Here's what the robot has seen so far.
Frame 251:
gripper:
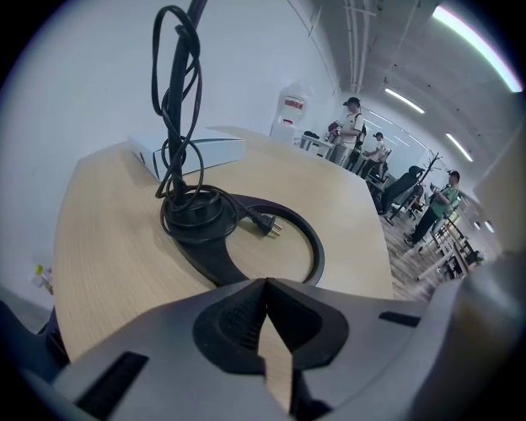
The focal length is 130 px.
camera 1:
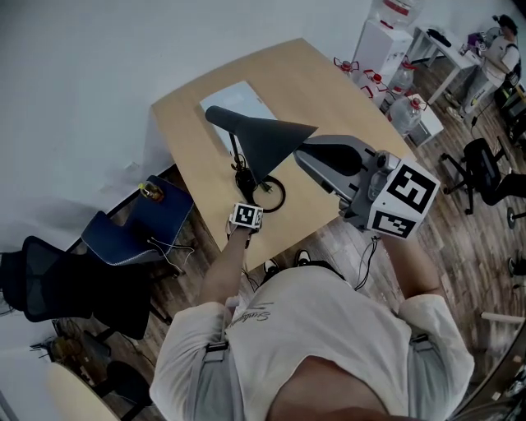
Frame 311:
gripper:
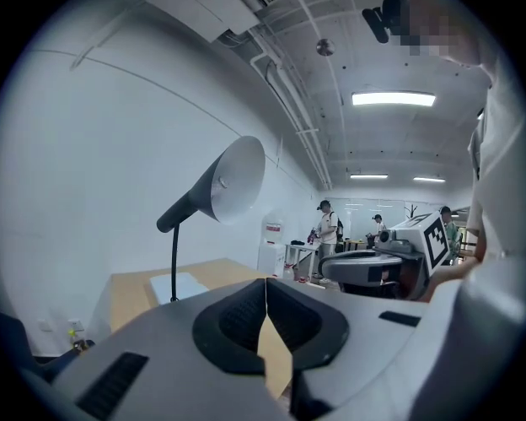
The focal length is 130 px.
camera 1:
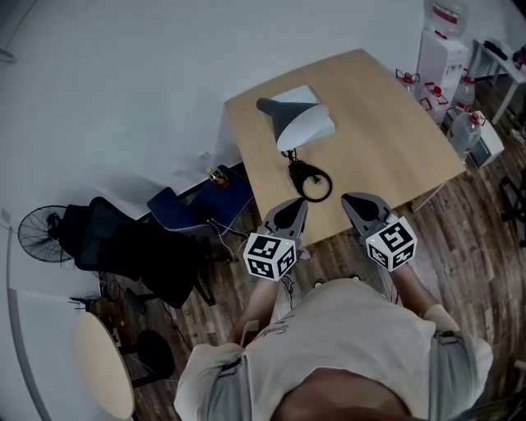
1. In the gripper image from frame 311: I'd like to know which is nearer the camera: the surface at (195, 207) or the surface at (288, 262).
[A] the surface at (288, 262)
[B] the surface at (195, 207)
B
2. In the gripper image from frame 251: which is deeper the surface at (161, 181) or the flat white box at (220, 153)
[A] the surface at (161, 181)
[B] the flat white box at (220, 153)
B
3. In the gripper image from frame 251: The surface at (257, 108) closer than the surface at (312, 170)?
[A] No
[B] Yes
A
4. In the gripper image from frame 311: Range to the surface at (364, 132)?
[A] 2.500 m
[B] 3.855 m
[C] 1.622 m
A
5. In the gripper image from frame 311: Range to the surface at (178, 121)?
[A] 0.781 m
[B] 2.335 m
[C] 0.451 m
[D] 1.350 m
A
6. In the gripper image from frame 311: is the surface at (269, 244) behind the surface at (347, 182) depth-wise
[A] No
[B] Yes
A
